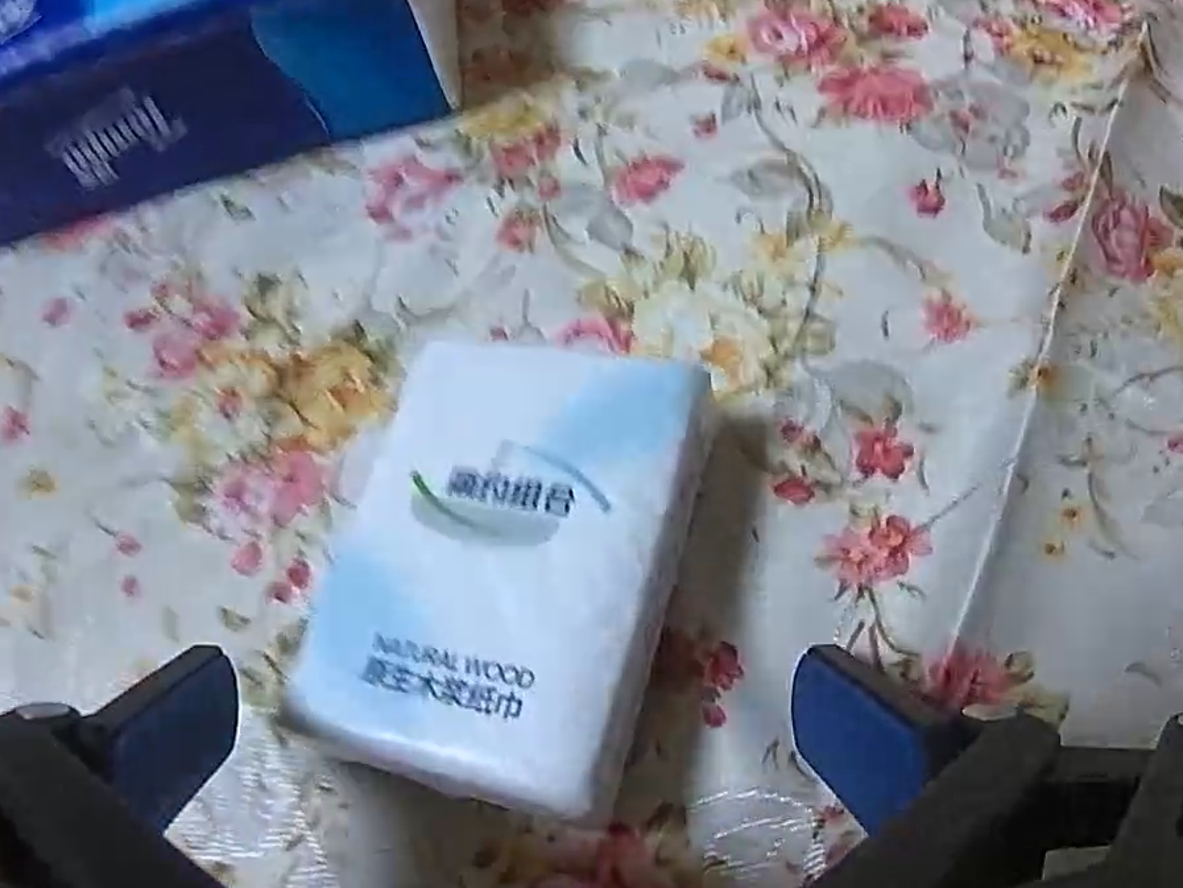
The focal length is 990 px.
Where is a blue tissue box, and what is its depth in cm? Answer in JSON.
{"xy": [257, 5], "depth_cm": 20.3}
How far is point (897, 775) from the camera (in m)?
0.098
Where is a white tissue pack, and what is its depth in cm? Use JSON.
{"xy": [492, 595], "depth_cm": 14.0}
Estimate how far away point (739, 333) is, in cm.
18.4
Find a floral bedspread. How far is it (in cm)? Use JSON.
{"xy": [1005, 11], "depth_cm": 22.3}
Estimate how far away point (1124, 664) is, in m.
0.138
